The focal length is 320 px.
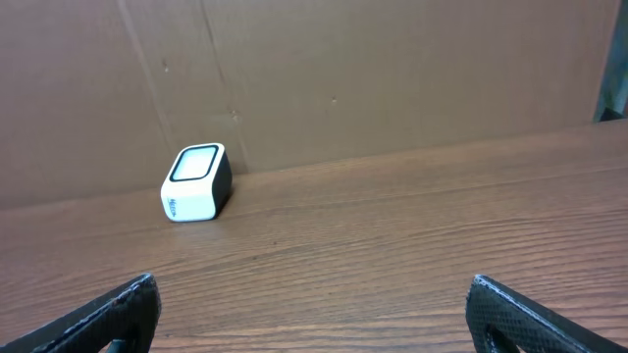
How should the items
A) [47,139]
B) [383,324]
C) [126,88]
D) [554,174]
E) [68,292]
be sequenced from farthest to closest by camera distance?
[47,139], [126,88], [554,174], [68,292], [383,324]

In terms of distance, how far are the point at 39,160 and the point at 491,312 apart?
86.1 centimetres

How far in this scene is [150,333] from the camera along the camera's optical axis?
92 mm

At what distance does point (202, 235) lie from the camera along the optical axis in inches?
18.54

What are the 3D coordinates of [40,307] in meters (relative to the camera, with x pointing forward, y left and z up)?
(0.391, 0.335, -0.164)

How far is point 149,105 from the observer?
608mm

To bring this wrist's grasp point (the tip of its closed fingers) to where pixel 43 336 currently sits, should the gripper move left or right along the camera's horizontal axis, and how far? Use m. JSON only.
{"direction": "left", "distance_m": 0.051}

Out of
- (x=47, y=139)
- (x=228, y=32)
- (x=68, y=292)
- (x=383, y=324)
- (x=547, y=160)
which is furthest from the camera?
(x=47, y=139)

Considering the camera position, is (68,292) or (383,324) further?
(68,292)

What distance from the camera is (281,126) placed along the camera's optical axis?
61.1cm

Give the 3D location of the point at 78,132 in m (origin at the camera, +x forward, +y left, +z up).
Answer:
(0.640, 0.473, 0.085)

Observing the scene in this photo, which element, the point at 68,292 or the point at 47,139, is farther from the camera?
the point at 47,139

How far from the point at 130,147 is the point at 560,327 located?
2.376ft

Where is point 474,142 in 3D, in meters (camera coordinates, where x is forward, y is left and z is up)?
(0.589, -0.304, 0.060)

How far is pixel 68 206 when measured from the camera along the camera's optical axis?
66.2cm

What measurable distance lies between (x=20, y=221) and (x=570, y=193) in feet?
3.129

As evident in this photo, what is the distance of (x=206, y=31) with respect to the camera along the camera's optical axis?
0.548m

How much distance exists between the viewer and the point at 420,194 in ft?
1.526

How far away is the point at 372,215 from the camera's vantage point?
441mm

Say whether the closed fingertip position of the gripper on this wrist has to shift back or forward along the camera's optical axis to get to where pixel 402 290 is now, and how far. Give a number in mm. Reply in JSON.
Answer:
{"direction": "forward", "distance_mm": 221}

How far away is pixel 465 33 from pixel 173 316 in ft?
1.945

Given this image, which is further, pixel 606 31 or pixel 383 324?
pixel 606 31

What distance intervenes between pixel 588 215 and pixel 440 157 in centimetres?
23.1

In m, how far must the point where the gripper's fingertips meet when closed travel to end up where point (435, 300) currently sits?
0.250

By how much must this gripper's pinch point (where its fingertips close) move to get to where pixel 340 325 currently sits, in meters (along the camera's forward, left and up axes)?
(0.199, -0.027, -0.104)

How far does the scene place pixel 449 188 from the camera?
0.465 metres

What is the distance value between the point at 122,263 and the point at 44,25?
45.3 centimetres
